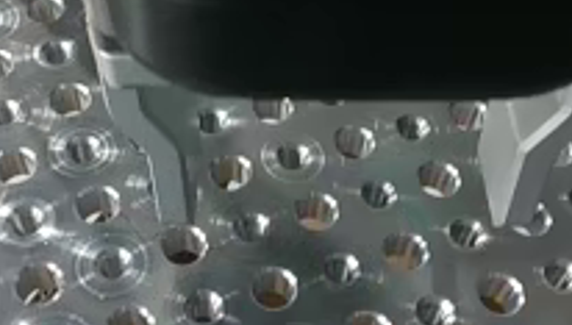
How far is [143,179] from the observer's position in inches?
6.94

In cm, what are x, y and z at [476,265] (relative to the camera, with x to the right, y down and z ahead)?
(3.8, 2.1, 17.0)

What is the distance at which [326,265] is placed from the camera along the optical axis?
0.168m

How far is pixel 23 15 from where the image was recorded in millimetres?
199

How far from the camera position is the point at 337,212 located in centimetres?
17.6

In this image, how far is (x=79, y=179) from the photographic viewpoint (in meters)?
0.175

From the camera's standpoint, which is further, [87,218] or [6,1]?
[6,1]

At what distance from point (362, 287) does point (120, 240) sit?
49 mm

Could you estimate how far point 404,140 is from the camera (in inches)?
7.35

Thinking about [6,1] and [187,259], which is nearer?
[187,259]

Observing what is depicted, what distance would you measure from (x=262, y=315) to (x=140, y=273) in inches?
0.99

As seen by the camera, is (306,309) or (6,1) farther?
(6,1)

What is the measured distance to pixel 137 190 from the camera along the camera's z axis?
17.5 cm

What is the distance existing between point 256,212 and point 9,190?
5.1cm

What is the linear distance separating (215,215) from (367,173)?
0.034 meters

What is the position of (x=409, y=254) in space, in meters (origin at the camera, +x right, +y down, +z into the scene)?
(0.025, 0.019, 0.172)

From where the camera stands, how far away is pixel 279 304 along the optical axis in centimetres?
16.5

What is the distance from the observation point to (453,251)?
0.563 feet

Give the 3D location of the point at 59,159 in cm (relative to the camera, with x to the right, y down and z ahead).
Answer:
(-4.8, -0.1, 17.7)

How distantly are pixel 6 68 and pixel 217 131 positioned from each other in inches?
1.99
